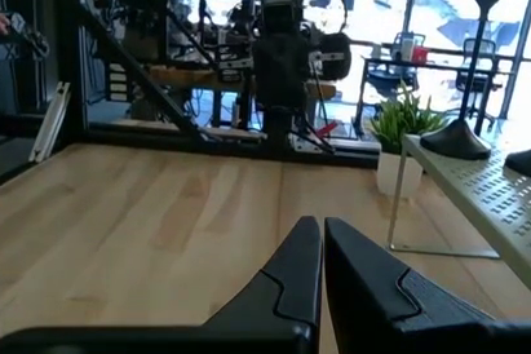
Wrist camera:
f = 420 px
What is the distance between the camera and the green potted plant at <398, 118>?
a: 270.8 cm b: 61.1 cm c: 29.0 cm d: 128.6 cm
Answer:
b
